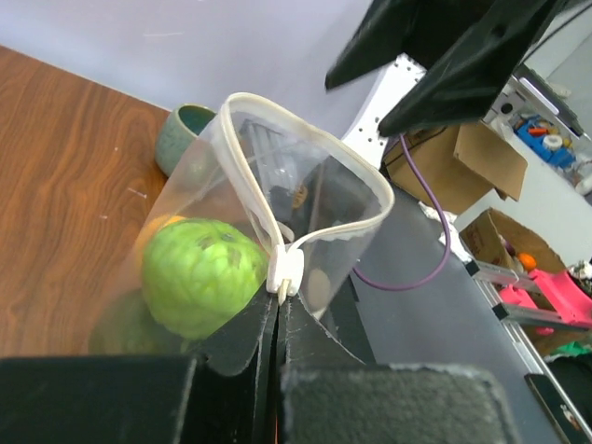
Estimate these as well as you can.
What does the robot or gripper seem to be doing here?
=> It seems to be gripping the zipper of a clear bag to open or close it.
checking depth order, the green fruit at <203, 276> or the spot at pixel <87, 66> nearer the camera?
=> The green fruit at <203, 276>
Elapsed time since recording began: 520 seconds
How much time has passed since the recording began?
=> 520 seconds have passed since the recording began.
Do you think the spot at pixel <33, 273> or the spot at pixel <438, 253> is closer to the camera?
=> The spot at pixel <33, 273>
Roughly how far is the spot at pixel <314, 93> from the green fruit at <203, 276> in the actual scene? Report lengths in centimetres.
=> 62.2 centimetres
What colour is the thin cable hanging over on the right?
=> Purple
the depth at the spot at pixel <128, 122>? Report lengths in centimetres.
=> 53.9 centimetres
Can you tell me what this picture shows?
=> A black gripper holds the zipper of a clear pouch with a round green item inside, next to a wooden surface, with cardboard boxes and other clutter in the background.
